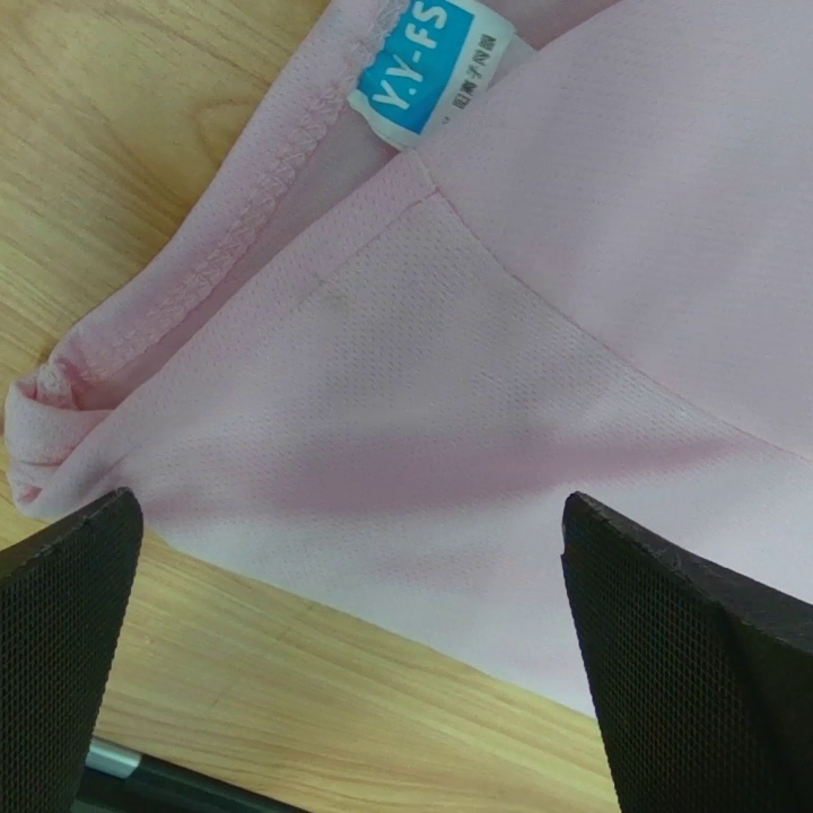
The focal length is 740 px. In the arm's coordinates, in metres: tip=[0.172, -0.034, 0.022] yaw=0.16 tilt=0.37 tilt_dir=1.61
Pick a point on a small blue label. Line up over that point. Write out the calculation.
Small blue label: at (433, 69)
Where the gripper would land: (346, 454)
Offset right in the image: about 0.015 m
Offset up in the image: about 0.080 m
Image right, in the arm's axes = (cos(yaw), sin(yaw)) = (cos(0.16), sin(0.16)) = (0.987, 0.159)
Image up, in the arm's axes = (-sin(yaw), cos(yaw)) = (-0.159, 0.987)
Move = offset right * image right + offset up * image up = 0.015 * (0.987, 0.159) + 0.080 * (-0.159, 0.987) = (0.002, 0.081) m
New position = tip + move = (0.172, -0.034) + (0.002, 0.081) = (0.174, 0.047) m
Length of the move = sqrt(0.002^2 + 0.081^2) = 0.081 m
Lined up before moving (within 0.02 m)? 0.081 >= 0.02, so no
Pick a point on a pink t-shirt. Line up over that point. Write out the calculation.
Pink t-shirt: at (724, 305)
Where the gripper would land: (346, 454)
Offset right in the image: about 0.080 m
Offset up in the image: about 0.035 m
Image right, in the arm's axes = (cos(yaw), sin(yaw)) = (cos(0.16), sin(0.16)) = (0.987, 0.159)
Image up, in the arm's axes = (-sin(yaw), cos(yaw)) = (-0.159, 0.987)
Move = offset right * image right + offset up * image up = 0.080 * (0.987, 0.159) + 0.035 * (-0.159, 0.987) = (0.073, 0.047) m
New position = tip + move = (0.172, -0.034) + (0.073, 0.047) = (0.245, 0.013) m
Length of the move = sqrt(0.073^2 + 0.047^2) = 0.087 m
Lined up before moving (within 0.02 m)? 0.087 >= 0.02, so no
